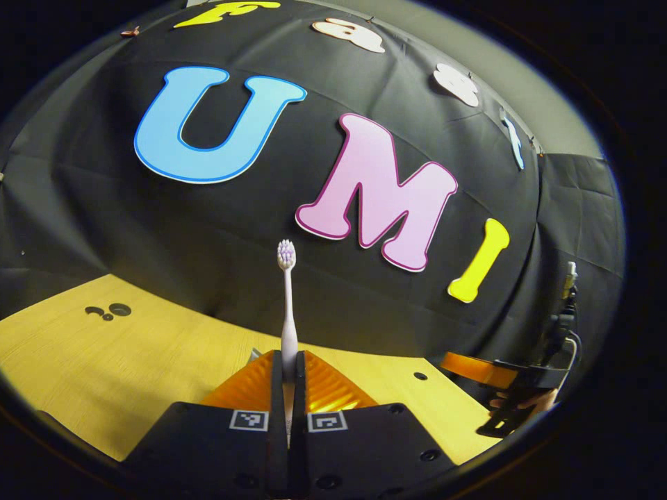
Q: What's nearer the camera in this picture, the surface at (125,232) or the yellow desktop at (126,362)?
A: The yellow desktop at (126,362)
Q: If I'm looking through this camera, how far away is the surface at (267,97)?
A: 33.1 cm
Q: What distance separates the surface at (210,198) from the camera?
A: 36.0 cm
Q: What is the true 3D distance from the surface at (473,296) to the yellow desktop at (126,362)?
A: 90.8 cm
